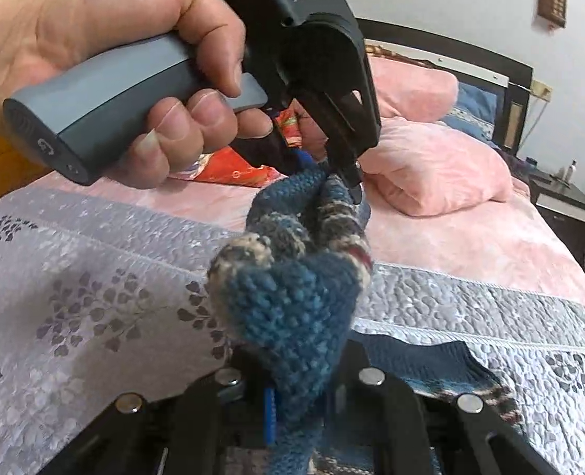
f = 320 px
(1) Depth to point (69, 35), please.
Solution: 0.075 m
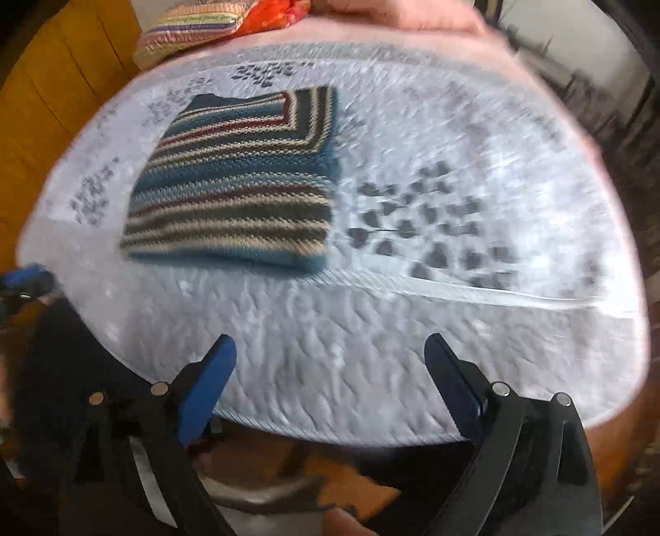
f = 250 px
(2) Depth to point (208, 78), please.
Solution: 0.397 m
